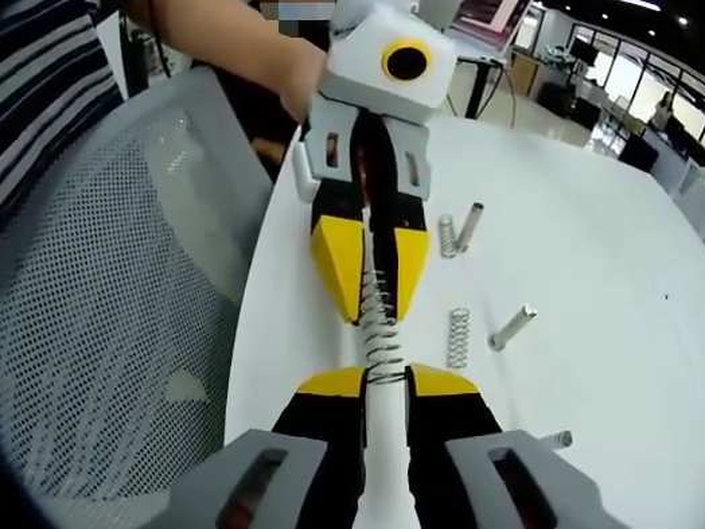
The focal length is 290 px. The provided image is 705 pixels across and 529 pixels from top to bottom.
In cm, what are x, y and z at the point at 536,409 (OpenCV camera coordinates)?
(14.6, 12.4, 17.6)

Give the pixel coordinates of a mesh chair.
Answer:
(110, 261)

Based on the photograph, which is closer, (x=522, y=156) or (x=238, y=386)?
(x=238, y=386)

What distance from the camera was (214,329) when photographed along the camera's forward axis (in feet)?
0.739

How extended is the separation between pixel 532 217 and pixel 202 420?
44.1 centimetres

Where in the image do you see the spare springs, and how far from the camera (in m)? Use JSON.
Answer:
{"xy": [459, 335], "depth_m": 0.219}

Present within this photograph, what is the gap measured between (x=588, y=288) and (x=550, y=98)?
5.034 meters

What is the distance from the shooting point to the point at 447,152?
1.375 feet

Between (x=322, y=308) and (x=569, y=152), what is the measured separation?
694 millimetres

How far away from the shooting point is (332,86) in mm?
136

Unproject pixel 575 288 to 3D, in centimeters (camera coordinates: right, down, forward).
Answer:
(25.5, 3.4, 25.5)

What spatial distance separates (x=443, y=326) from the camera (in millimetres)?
228

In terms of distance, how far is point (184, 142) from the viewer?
0.210 metres

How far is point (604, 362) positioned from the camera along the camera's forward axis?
194 millimetres

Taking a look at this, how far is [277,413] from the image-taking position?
0.580ft

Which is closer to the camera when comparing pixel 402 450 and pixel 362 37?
pixel 362 37

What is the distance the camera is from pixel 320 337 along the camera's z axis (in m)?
0.217

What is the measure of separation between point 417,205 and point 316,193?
2.18 inches
